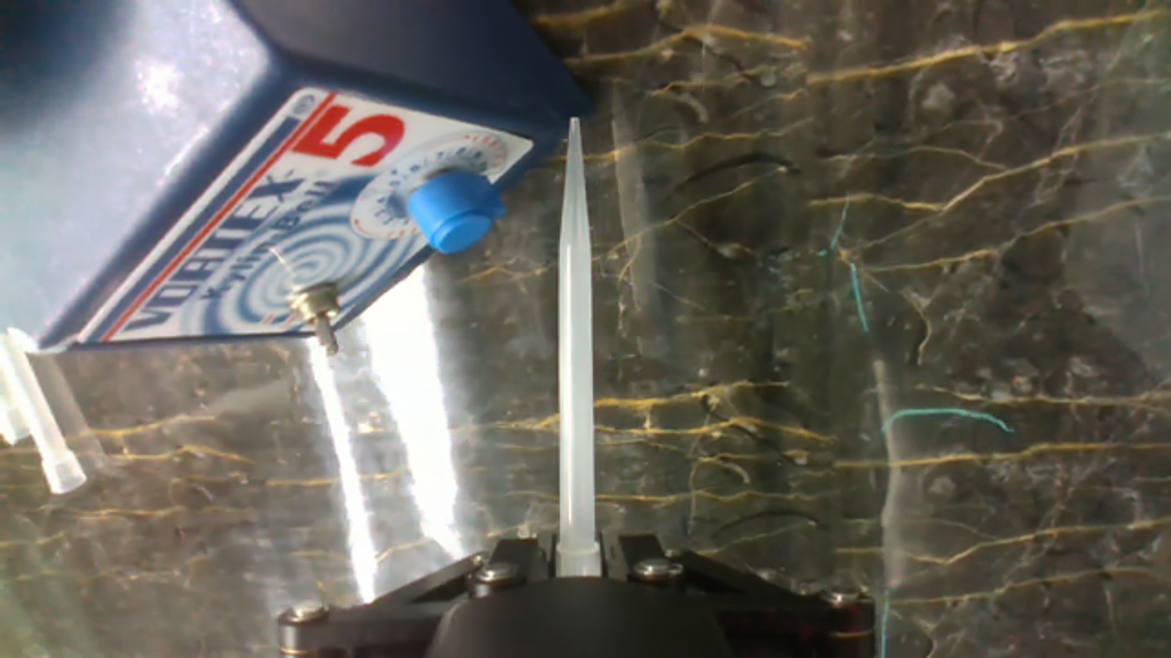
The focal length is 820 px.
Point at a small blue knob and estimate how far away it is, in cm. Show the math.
Pixel: (451, 209)
Opposite edges: (421, 231), (493, 185)
Span in the image = √((493 − 421)² + (231 − 185)²) = 85 px
True span ≈ 2.5 cm
Distance = focal length × true span ÷ span in the image = 820 × 2.5 ÷ 85 = 24.1 cm
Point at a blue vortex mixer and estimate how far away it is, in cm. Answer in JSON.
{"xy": [240, 165], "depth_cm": 18.3}
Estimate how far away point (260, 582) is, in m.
0.423
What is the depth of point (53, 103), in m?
0.176
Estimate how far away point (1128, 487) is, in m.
0.304
